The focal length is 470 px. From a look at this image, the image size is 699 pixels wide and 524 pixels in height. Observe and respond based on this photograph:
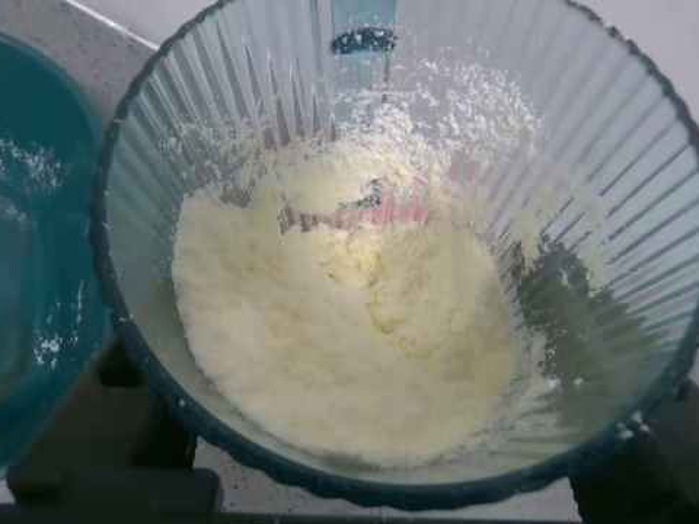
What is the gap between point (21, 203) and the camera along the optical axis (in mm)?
266

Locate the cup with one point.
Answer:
[626, 249]

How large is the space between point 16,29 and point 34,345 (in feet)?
0.69

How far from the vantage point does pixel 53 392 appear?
9.44 inches

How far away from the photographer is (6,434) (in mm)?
219

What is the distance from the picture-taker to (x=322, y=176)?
121 millimetres

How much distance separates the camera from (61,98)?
0.758ft

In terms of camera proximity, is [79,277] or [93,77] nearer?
[79,277]

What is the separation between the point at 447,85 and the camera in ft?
0.37

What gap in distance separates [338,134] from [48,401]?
218 millimetres

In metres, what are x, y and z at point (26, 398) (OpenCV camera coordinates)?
(-0.168, 0.071, 0.238)

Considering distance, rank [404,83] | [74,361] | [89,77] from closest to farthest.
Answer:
[404,83] < [74,361] < [89,77]

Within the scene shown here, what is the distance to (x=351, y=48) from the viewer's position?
0.11m

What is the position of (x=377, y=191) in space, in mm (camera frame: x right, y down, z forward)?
(7, -18, 124)

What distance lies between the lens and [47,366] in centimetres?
24.8

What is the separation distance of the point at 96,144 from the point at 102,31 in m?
0.16

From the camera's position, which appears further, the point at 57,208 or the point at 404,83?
the point at 57,208
